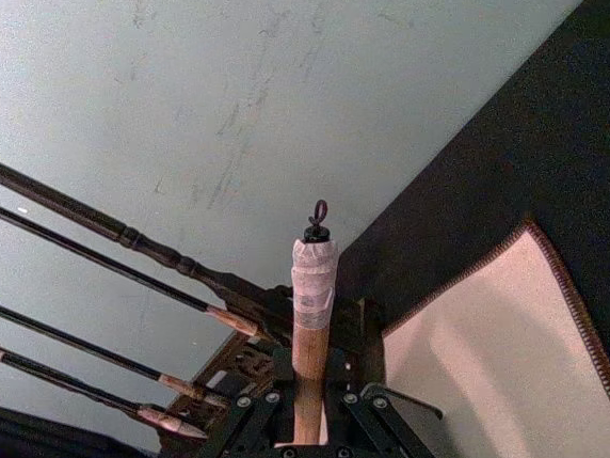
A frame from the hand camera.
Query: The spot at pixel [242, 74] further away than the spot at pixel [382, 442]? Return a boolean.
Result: True
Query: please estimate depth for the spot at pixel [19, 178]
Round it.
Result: Roughly 0.24 m.
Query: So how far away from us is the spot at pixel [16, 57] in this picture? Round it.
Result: Roughly 0.37 m.
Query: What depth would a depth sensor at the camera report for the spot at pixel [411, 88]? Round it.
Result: Roughly 0.36 m.
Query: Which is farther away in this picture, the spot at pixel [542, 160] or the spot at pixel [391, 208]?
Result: The spot at pixel [391, 208].
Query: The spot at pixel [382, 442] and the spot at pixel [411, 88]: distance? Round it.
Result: Roughly 0.31 m.
